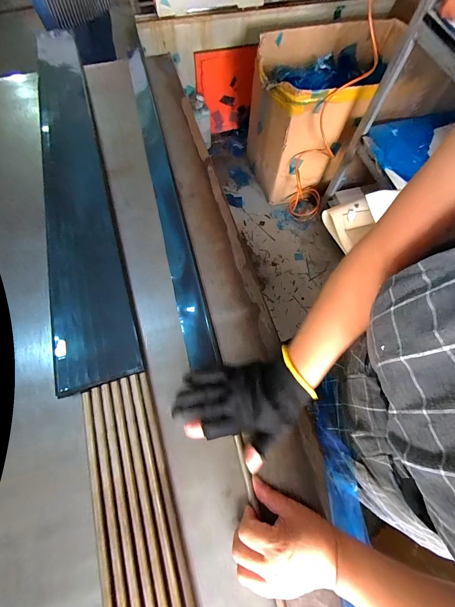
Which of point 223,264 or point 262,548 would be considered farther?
point 223,264

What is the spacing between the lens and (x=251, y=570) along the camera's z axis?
0.943 feet

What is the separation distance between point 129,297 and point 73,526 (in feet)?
1.020

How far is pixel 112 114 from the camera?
61.6 cm

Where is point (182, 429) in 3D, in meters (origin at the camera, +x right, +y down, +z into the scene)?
(-0.061, 0.170, 0.362)

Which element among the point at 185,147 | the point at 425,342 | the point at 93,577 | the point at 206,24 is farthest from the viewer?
the point at 206,24

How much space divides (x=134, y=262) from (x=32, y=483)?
342 millimetres

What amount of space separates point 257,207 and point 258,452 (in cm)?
137.1

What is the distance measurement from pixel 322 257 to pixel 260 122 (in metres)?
0.691

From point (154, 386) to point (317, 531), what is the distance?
25.9 cm

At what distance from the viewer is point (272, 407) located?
33.7cm

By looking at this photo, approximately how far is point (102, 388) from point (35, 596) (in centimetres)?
23.4

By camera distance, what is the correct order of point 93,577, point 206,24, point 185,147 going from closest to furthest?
1. point 93,577
2. point 185,147
3. point 206,24

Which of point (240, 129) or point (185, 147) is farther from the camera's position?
point (240, 129)

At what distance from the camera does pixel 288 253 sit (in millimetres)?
1390

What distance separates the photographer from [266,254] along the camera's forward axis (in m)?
1.380

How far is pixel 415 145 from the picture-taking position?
1.003 m

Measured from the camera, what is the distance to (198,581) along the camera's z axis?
1.038ft

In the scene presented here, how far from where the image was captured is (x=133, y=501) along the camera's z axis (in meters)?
0.342

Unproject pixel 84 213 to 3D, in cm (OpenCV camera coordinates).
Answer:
(-26.6, -16.7, 49.9)

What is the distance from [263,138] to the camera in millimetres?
1257

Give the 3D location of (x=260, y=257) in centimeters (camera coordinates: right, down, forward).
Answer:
(16.9, -23.4, 136.9)
